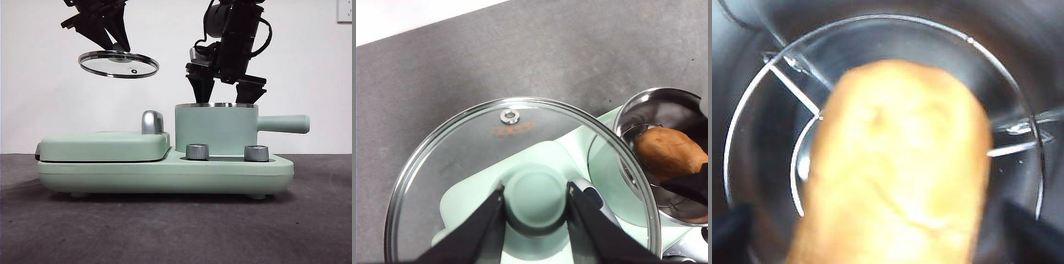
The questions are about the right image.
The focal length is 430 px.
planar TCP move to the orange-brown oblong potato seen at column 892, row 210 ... right 0.3 cm / up 1.4 cm
